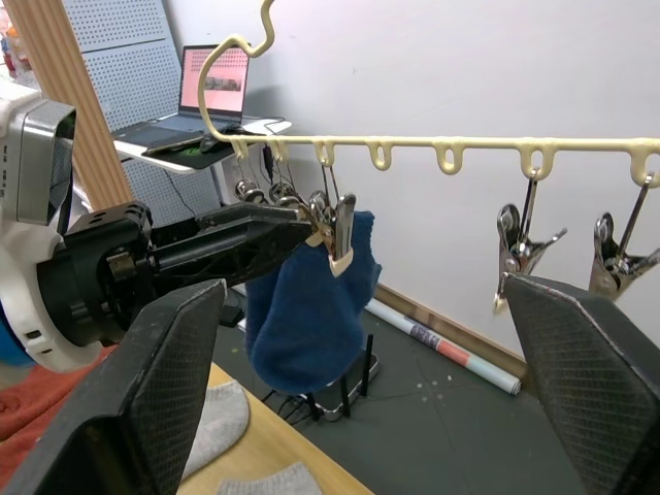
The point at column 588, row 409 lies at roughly 0.071 metres from the camera.
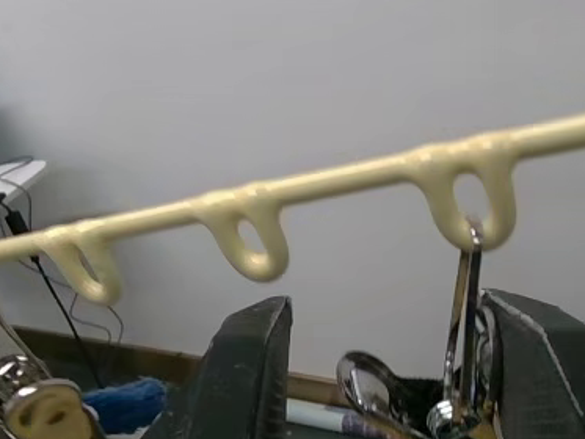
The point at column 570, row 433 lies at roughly 0.065 metres from the camera.
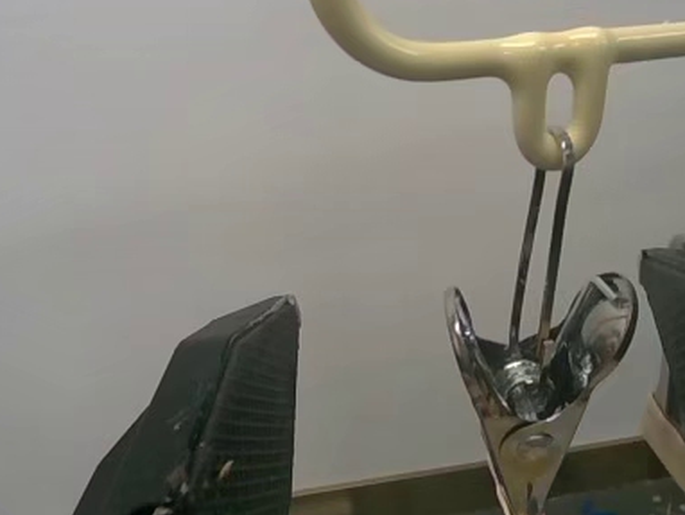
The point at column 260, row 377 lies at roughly 0.089 metres from the camera.
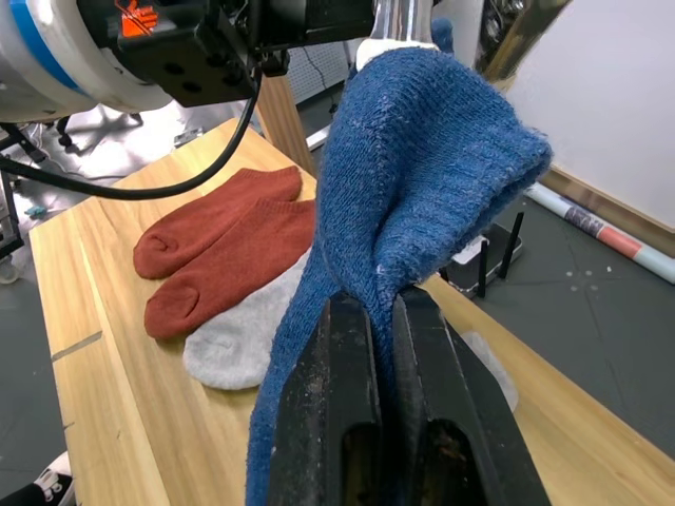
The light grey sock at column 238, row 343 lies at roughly 0.322 metres from the camera.
